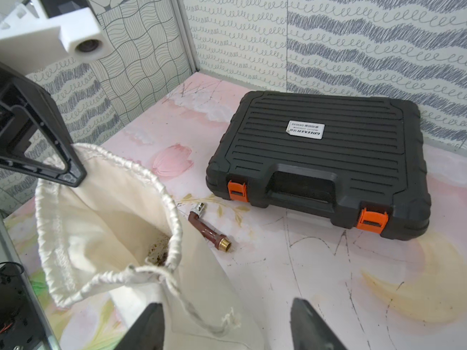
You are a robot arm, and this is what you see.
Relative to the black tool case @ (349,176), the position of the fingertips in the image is lower.
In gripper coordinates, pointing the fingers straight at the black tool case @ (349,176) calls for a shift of 203 mm to the right and 89 mm down.
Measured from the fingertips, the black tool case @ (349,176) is 371 mm away.
